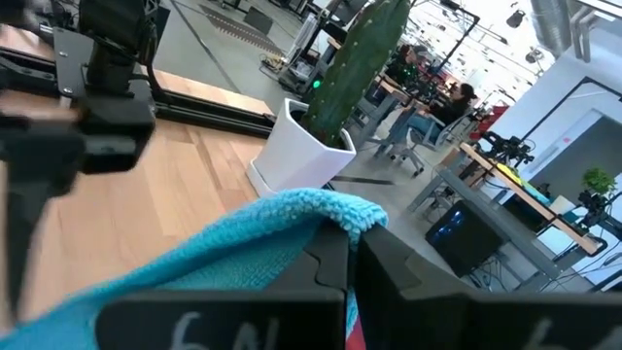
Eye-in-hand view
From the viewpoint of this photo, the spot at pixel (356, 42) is 0.43 m away.
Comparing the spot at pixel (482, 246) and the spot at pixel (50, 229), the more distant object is the spot at pixel (482, 246).
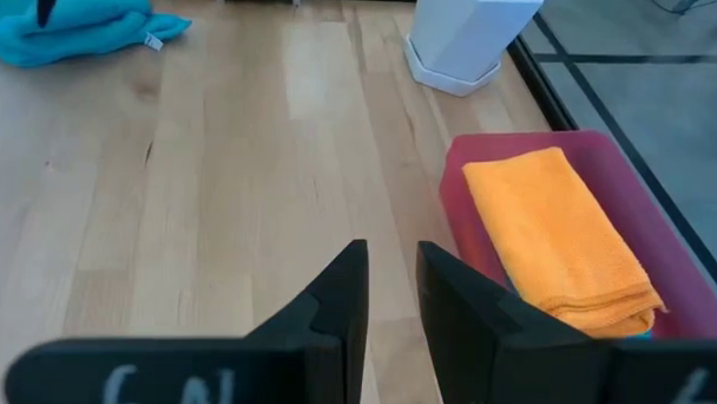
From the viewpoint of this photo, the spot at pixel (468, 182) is 0.34 m away.
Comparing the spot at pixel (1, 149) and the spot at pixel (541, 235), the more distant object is the spot at pixel (1, 149).
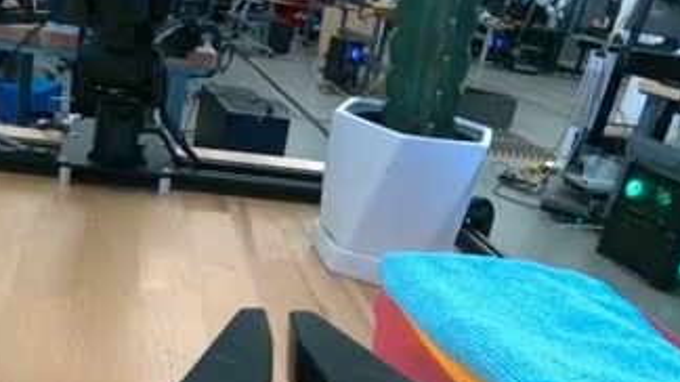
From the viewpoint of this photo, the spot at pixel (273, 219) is 0.70 m away.
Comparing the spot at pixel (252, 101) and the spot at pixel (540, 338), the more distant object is the spot at pixel (252, 101).
